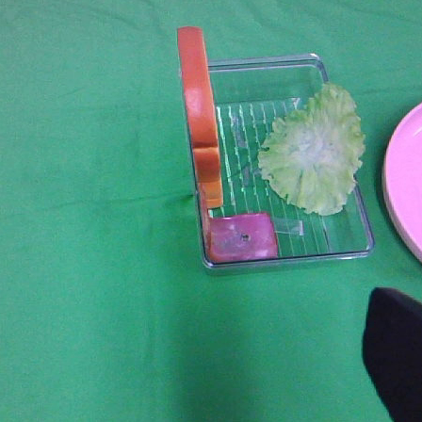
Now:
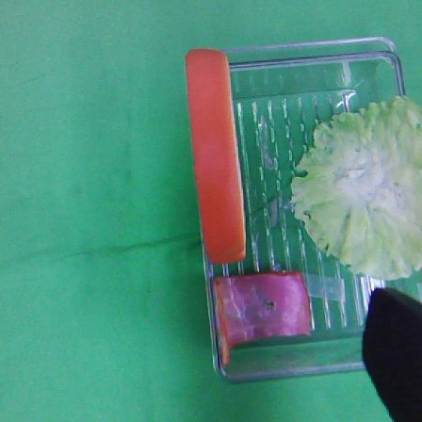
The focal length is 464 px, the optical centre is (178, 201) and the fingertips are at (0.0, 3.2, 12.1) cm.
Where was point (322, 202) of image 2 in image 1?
[281, 167]
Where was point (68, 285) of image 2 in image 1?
[89, 224]
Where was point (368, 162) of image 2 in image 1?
[312, 137]
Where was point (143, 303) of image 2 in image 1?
[147, 236]
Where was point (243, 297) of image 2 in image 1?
[225, 232]
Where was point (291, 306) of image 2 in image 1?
[261, 237]
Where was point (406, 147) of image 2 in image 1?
[332, 115]
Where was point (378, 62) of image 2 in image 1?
[309, 69]
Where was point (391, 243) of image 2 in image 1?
[332, 185]
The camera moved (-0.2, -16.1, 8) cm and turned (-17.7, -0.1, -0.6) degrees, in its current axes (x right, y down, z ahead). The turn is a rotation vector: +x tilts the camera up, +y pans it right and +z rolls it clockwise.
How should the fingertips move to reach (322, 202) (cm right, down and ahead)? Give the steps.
Match in image 1: (281, 167)
Lens distortion: small
Without the rotation = (281, 167) rotated by (17.7, 0.1, 0.6) degrees = (291, 16)
Disparity in y = 16 - 202 = -186 px
Pixels from centre = 16 - 201 = -185 px
Depth = (focal length * move down - pixels from centre * move ahead) / disparity = (464 * (-16.1) - (-185) * 8) / (-186) = (-7470.4 - (-1480)) / (-186) = -5990.4 / (-186) = 32.2 cm
Right of the camera = (x - centre x) * depth / focal length = (322 - 178) * 32.2 / 464 = 10.0 cm
Down from the camera = (y - centre y) * depth / focal length = (202 - 201) * 32.2 / 464 = 0.1 cm
Offset = (right, down, depth) - fingertips = (10.0, 0.1, 32.2) - (0.0, 3.2, 12.1) = (10.0, -3.1, 20.1) cm
Would the fingertips close on that exact spot? no
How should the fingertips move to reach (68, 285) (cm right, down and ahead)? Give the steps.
Match in image 1: (89, 224)
Lens distortion: small
Without the rotation = (89, 224) rotated by (17.7, 0.1, 0.6) degrees = (87, 77)
Disparity in y = 77 - 285 = -208 px
Pixels from centre = 77 - 201 = -124 px
Depth = (focal length * move down - pixels from centre * move ahead) / disparity = (464 * (-16.1) - (-124) * 8) / (-208) = (-7470.4 - (-992)) / (-208) = -6478.4 / (-208) = 31.1 cm
Right of the camera = (x - centre x) * depth / focal length = (68 - 178) * 31.1 / 464 = -7.4 cm
Down from the camera = (y - centre y) * depth / focal length = (285 - 201) * 31.1 / 464 = 5.6 cm
Offset = (right, down, depth) - fingertips = (-7.4, 5.6, 31.1) - (0.0, 3.2, 12.1) = (-7.4, 2.4, 19.0) cm
Would the fingertips close on that exact spot? no
